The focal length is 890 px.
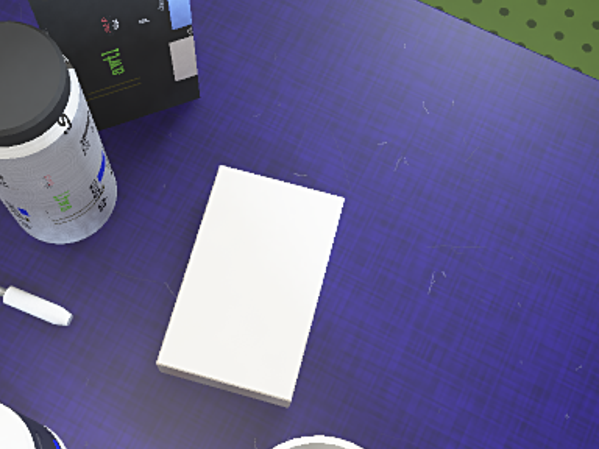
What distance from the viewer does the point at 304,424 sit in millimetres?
480

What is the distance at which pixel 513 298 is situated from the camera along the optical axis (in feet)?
1.672

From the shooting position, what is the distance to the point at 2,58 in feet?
1.234

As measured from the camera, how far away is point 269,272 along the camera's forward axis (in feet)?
1.571

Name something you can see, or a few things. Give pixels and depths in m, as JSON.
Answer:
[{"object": "jar", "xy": [27, 128], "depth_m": 0.368}]

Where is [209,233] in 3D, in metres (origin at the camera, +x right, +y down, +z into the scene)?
(-0.049, 0.005, 0.484)

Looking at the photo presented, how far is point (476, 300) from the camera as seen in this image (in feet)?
1.667

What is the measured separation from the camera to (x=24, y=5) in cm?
55.4

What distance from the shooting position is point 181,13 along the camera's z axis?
1.463 feet

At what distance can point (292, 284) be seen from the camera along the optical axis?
1.566 feet
